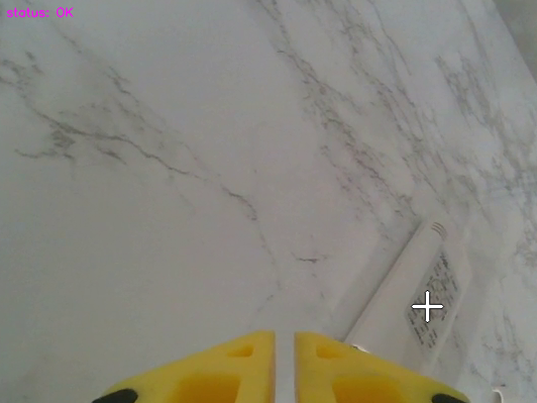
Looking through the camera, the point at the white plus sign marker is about 22.8 centimeters away.
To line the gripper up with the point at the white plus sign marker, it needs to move 8.1 centimeters to the right.
